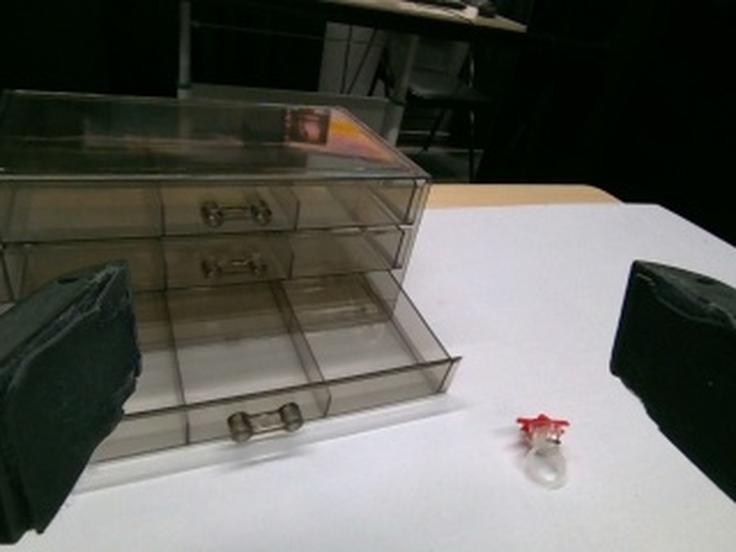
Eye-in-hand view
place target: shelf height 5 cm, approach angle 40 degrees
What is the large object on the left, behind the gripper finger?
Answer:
It is a see-through plastic unit with three drawers.
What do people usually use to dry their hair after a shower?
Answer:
A towel or hair dryer
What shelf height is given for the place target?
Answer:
5 cm
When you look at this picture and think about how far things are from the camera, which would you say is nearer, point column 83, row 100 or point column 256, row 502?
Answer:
The nearer one is point column 256, row 502.
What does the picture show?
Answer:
A clear, smoky plastic drawer unit with its bottom drawer open stands on a white-covered table, with a small red and clear ring-shaped object nearby and dark gripper fingers on both sides.
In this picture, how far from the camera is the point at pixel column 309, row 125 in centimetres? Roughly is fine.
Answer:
The point at pixel column 309, row 125 sits about 36 centimetres away.
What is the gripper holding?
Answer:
The gripper isn't holding anything.
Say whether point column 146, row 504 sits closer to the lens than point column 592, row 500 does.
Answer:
Yep
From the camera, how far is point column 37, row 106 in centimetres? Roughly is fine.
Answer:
The depth is 29 centimetres.
